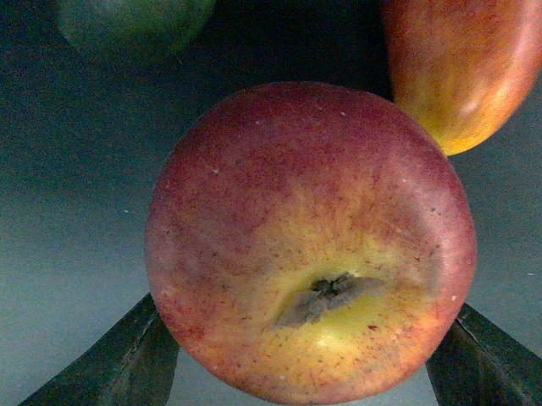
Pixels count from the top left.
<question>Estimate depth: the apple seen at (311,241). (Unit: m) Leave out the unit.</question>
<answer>0.059</answer>
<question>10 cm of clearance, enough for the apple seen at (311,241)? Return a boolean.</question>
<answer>true</answer>
